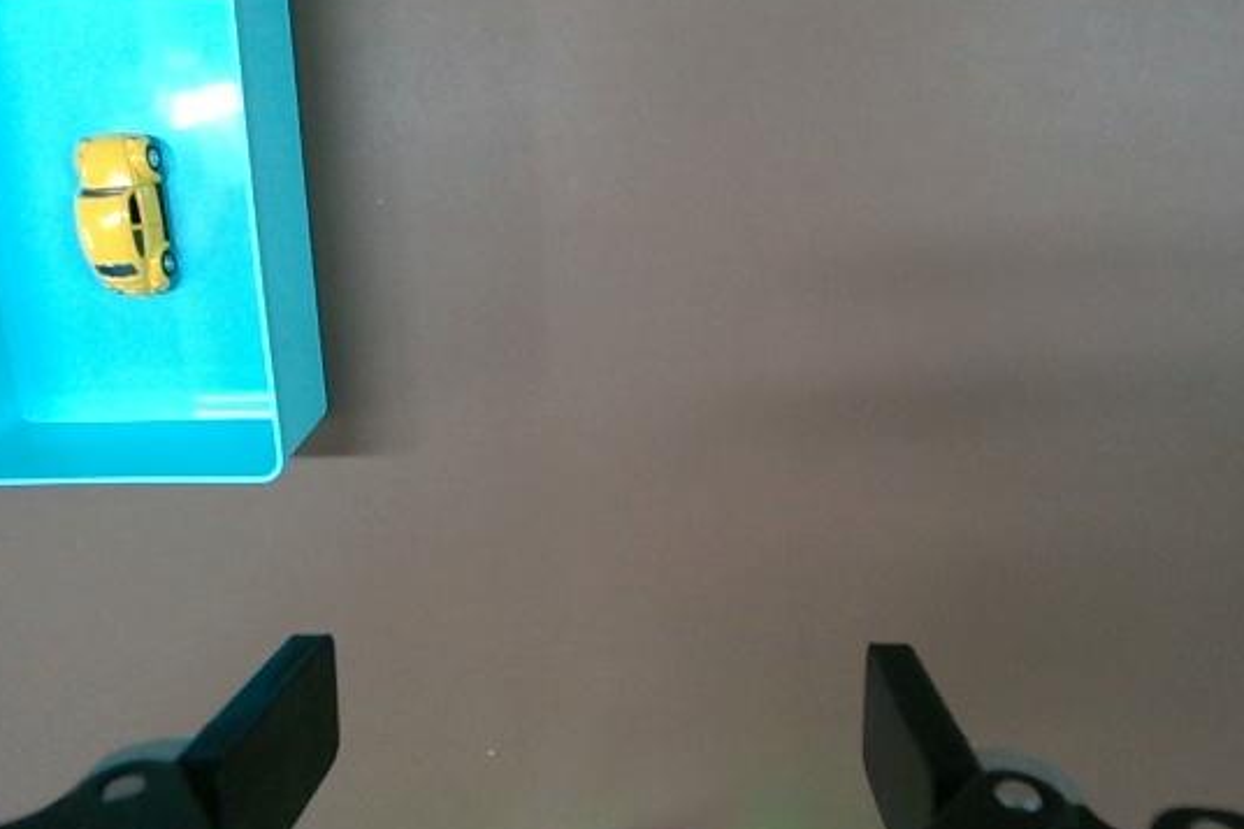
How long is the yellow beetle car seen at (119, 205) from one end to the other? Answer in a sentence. I make the yellow beetle car seen at (119, 205) about 4.0 inches.
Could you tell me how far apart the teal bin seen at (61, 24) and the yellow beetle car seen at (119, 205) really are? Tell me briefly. Just about 5.0 inches.
